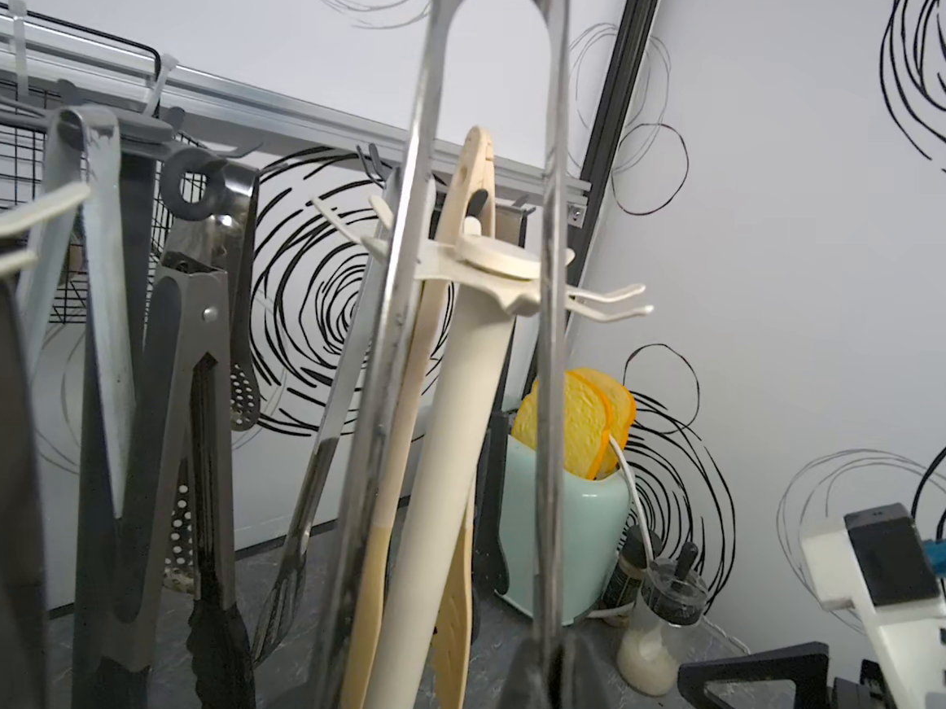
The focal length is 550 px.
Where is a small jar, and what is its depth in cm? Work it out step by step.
Pixel: (672, 601)
Edge pixels: (638, 690), (680, 576)
Size in the image = √((680 − 638)² + (690 − 576)²) = 121 px
Physical size ≈ 12.0 cm
Depth = focal length × physical size ÷ size in the image = 550 × 12.0 ÷ 121 = 54.5 cm
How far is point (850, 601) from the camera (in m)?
0.228
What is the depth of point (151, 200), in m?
0.192
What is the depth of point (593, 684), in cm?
8.0
